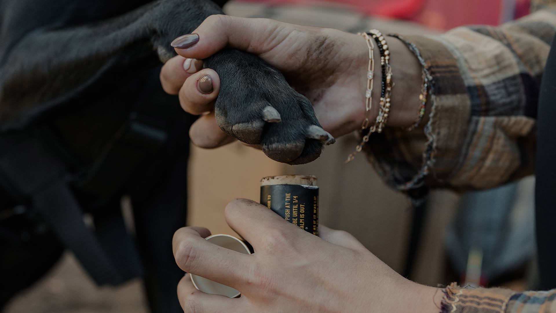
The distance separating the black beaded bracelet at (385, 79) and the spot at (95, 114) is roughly 23.2 cm.
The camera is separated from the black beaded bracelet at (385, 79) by 38.2 cm.
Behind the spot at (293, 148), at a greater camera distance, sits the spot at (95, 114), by 17.9 cm.
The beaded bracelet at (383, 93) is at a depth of 38.3 cm.
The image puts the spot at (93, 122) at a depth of 46.2 cm.
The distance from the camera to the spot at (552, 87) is 35.4 cm.
